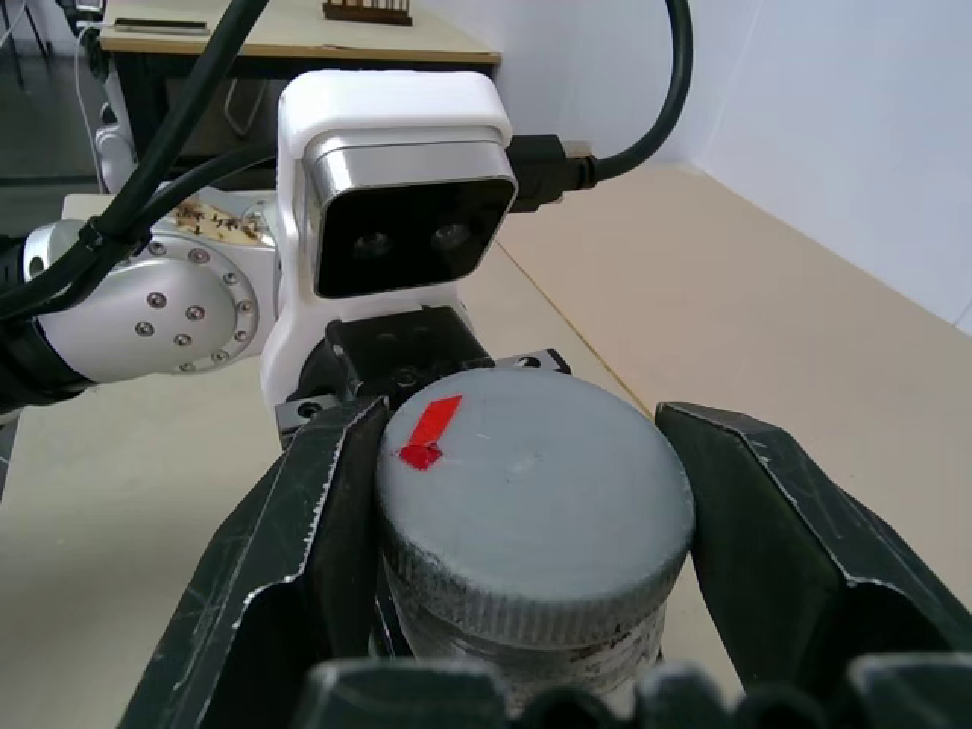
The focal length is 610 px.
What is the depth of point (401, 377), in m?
0.14
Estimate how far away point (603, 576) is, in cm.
7.3
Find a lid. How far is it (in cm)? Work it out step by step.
Pixel: (532, 501)
Edges: (380, 508), (691, 508)
Size in the image = 691 - 380 = 311 px
True size ≈ 4.3 cm
Depth = focal length × true size / size in the image = 610 × 4.3 / 311 = 8.4 cm
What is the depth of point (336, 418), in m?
0.09
